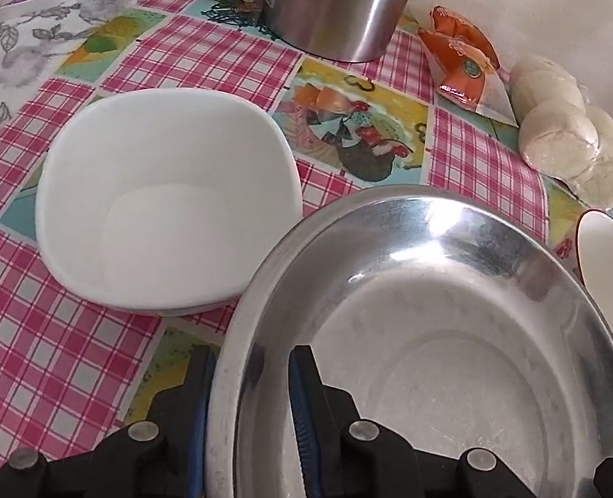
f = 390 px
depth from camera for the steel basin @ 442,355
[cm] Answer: 17 cm
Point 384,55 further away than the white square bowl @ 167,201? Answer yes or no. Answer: Yes
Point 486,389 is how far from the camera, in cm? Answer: 17 cm
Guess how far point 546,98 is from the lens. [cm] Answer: 30 cm
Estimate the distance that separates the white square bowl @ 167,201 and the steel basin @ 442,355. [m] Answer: 0.17 m
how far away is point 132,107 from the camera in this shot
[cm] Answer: 17 cm
